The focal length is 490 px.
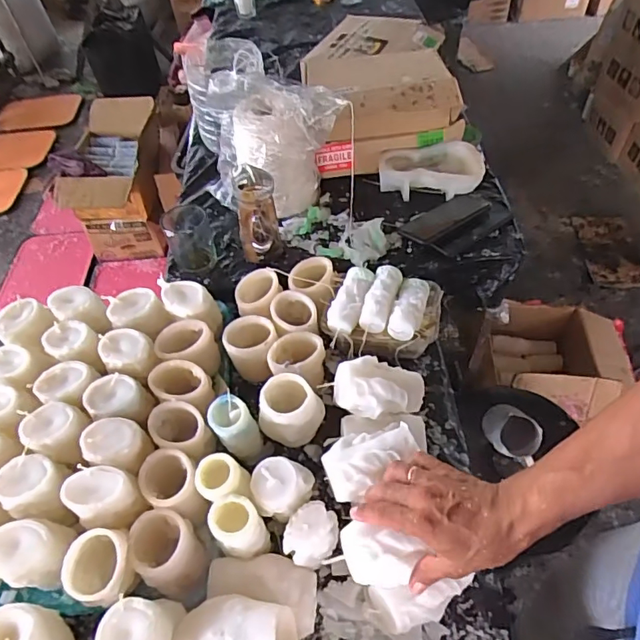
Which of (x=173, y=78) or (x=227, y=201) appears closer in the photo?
(x=227, y=201)

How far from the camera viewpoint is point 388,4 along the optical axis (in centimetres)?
137.7

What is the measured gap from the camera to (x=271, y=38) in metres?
1.285

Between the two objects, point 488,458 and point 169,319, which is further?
point 488,458

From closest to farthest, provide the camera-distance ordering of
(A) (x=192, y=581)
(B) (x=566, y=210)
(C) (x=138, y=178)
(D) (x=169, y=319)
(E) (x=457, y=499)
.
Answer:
(E) (x=457, y=499), (A) (x=192, y=581), (D) (x=169, y=319), (C) (x=138, y=178), (B) (x=566, y=210)

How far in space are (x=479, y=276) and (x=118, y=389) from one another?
22.59 inches

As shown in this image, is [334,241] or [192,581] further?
[334,241]

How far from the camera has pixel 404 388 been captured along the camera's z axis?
609 mm

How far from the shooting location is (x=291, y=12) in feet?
4.470

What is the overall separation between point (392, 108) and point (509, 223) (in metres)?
0.271

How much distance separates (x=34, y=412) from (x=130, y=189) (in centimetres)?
113.2

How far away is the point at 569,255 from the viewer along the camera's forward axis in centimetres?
171.9

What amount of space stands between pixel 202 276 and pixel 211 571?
1.442 feet

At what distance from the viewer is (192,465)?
1.953 feet

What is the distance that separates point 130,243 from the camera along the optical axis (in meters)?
1.738

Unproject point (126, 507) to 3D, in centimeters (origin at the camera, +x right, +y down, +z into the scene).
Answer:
(-22.0, 21.3, 55.8)

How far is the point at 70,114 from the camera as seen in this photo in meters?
2.379

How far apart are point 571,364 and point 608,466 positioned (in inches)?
44.74

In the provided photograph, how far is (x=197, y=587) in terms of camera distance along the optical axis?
0.555 meters

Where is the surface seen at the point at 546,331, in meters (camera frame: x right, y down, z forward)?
(0.646, 0.033, 1.407)

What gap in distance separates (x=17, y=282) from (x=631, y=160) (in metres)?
2.333

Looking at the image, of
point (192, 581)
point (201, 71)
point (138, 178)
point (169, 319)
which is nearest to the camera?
point (192, 581)

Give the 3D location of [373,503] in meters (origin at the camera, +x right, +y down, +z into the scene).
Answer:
(0.055, 0.189, 0.506)
